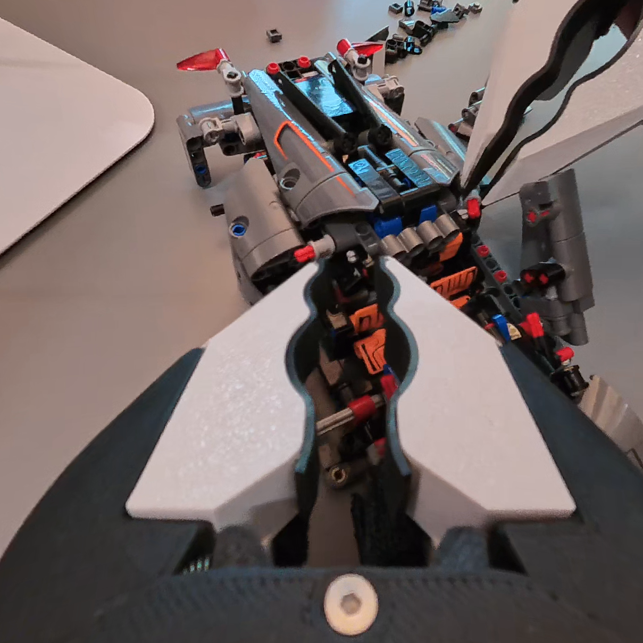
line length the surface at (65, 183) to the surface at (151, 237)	51 millimeters
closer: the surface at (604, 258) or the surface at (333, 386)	The surface at (333, 386)
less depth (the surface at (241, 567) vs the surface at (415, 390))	The surface at (241, 567)
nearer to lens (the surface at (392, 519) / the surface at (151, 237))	The surface at (392, 519)
